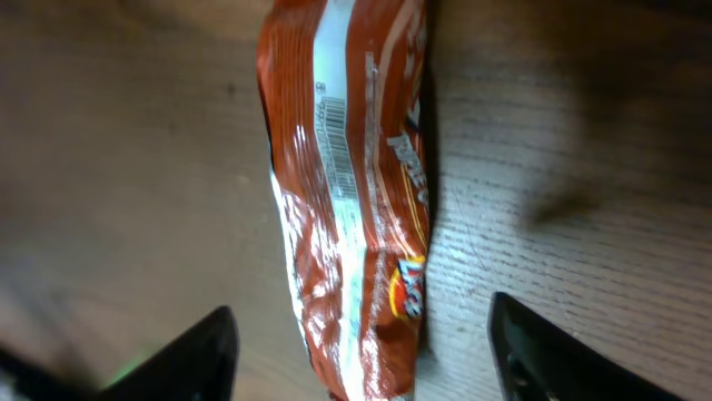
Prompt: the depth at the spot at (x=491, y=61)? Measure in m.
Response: I'd estimate 0.089 m.

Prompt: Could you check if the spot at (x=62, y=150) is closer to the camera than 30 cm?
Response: Yes.

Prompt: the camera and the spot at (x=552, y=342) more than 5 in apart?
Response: No.

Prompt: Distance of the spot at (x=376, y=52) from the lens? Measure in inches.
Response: It's roughly 3.0 in from the lens.

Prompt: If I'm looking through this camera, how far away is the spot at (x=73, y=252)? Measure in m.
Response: The camera is 0.240 m from the spot at (x=73, y=252).

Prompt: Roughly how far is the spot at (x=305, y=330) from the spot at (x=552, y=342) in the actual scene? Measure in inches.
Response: The distance is about 3.3 in.

